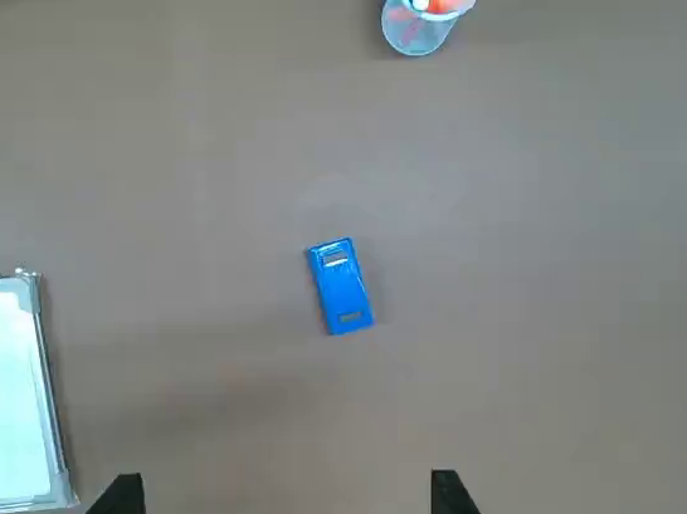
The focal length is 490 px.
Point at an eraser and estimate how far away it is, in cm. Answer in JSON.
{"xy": [339, 285], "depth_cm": 56.8}
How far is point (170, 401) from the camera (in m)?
0.61
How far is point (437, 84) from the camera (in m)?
0.58
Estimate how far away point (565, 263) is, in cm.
60.2
